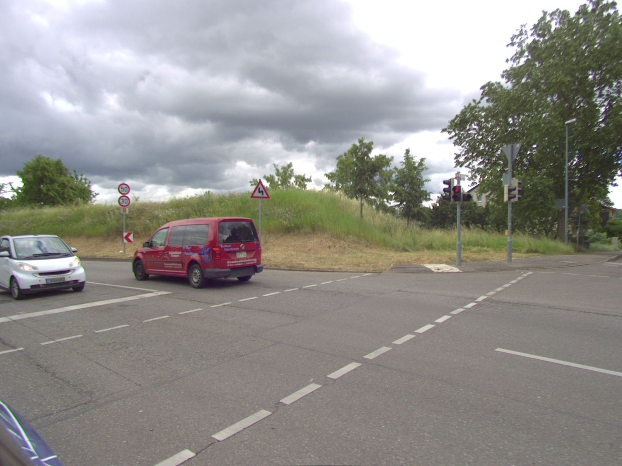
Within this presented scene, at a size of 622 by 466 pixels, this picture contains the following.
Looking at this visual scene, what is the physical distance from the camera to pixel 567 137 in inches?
932

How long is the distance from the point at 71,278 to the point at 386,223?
16.6 m

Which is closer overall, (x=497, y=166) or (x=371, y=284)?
(x=371, y=284)

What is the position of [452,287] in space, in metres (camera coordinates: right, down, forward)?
(3.35, 1.27, 9.06)

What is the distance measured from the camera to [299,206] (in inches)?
805

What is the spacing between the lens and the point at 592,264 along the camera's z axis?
14104 millimetres

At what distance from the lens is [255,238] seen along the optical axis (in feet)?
33.0

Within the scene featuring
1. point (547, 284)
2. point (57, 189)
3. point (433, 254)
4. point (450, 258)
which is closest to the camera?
point (547, 284)

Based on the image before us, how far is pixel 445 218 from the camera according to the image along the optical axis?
4909cm

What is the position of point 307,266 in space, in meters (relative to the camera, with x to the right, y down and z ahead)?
(-0.12, 1.15, 13.64)

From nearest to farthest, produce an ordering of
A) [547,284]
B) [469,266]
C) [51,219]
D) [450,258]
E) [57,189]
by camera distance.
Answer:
1. [547,284]
2. [469,266]
3. [450,258]
4. [51,219]
5. [57,189]

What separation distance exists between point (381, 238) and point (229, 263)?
11.1m

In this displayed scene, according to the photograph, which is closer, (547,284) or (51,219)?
(547,284)

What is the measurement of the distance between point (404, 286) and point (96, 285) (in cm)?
847

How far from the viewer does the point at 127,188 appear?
2024 cm

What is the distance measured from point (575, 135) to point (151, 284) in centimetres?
2703

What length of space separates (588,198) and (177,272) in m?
36.9

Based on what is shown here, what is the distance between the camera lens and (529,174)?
2834 cm

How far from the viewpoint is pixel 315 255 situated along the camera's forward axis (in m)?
16.2

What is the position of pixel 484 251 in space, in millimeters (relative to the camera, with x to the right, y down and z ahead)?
(8045, 811, 17727)

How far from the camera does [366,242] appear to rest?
1871 cm

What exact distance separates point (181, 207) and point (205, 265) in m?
15.9

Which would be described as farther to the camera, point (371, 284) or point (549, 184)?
point (549, 184)
